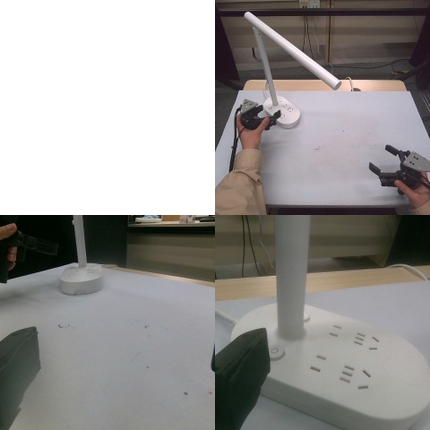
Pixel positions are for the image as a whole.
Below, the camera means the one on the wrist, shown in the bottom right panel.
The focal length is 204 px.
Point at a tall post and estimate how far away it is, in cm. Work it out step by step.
Pixel: (293, 274)
Endpoints: (277, 276), (306, 276)
Size in the image = 306 - 277 = 29 px
Real size ~ 2.0 cm
Depth = focal length * real size / size in the image = 204 * 2.0 / 29 = 14.1 cm
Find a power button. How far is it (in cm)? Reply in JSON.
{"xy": [278, 353], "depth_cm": 16.2}
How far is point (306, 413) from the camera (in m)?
0.16
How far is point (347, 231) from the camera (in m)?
1.43
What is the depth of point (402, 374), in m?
0.17
